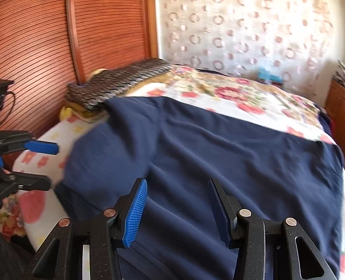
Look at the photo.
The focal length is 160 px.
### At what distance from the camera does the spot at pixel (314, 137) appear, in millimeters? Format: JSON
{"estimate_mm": 237}

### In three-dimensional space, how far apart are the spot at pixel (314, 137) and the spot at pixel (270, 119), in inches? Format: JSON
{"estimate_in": 4.4}

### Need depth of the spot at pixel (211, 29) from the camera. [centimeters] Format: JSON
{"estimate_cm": 164.9}

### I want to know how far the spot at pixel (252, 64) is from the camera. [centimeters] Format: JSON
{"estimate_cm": 167.2}

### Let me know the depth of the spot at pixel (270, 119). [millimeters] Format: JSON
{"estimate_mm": 292}

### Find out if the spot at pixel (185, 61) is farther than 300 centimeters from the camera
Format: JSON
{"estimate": false}

